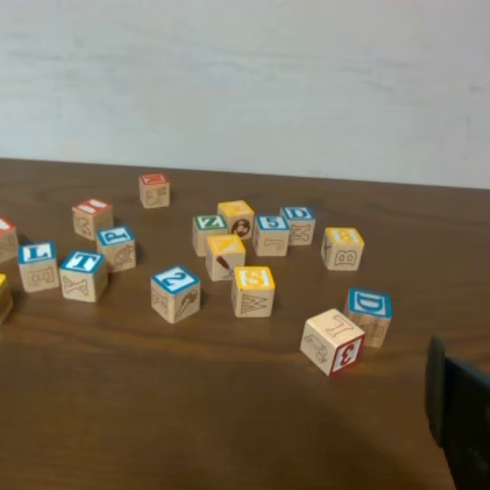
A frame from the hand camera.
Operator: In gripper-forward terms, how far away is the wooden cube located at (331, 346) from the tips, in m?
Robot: 0.173 meters.
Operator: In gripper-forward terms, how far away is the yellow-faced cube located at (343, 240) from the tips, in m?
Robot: 0.301 meters.
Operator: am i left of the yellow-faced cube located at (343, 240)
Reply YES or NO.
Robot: YES.
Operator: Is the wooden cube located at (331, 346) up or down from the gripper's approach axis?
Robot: Down.
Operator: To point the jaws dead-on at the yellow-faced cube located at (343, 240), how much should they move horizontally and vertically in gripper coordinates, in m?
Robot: 0.129 meters to the right / 0.095 meters down.
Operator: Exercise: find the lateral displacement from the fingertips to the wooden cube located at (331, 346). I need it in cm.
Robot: 8.7 centimeters to the right.
